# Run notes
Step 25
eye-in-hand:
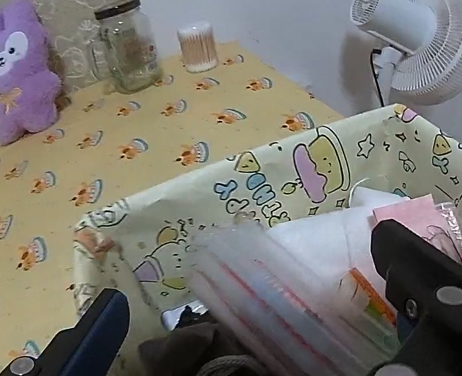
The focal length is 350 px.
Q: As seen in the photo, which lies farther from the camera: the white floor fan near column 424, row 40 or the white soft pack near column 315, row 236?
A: The white floor fan.
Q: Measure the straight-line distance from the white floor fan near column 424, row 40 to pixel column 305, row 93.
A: 35.1 cm.
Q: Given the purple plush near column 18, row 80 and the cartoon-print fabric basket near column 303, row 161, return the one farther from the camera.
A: The purple plush.
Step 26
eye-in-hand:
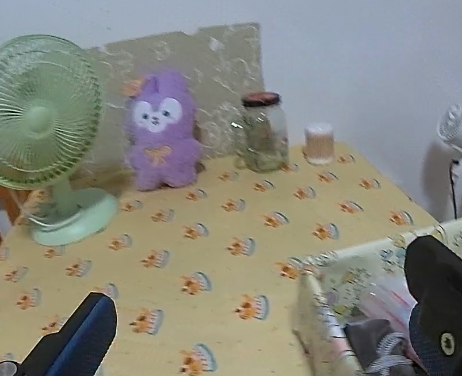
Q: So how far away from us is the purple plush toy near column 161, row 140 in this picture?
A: 62.2 cm.
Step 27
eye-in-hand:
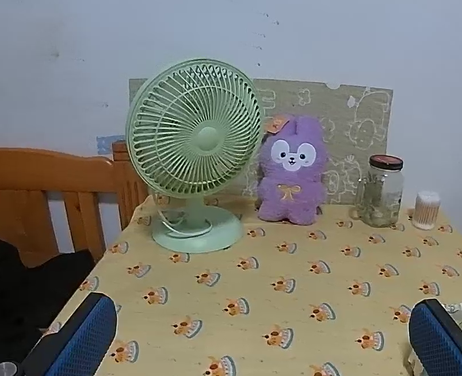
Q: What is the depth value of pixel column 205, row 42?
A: 71.2 cm.
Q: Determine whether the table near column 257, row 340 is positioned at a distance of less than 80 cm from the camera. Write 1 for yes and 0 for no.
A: 1
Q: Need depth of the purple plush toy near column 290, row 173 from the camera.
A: 68.4 cm.
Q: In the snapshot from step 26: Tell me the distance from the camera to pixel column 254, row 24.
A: 65.8 cm.
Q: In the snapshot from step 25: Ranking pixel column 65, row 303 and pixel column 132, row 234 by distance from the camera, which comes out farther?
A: Pixel column 65, row 303.
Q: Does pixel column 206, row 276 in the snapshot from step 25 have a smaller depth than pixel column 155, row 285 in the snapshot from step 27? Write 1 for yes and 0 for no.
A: 1
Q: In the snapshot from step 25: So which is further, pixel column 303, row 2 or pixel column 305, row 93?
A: Pixel column 303, row 2.
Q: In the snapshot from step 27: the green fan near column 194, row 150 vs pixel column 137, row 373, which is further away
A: The green fan near column 194, row 150.
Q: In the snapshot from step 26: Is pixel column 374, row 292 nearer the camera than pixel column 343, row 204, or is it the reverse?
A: Pixel column 374, row 292.
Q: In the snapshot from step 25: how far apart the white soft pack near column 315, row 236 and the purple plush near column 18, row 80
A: 48.7 cm.
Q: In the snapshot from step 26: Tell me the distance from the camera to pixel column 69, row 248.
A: 50.9 cm.
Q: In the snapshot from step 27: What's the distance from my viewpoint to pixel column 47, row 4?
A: 70.3 cm.
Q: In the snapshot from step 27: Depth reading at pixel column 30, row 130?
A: 81.2 cm.
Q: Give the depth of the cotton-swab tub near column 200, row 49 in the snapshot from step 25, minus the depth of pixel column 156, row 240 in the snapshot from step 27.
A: -12.2 cm.
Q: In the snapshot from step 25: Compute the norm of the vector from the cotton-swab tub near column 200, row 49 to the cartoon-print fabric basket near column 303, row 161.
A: 39.9 cm.
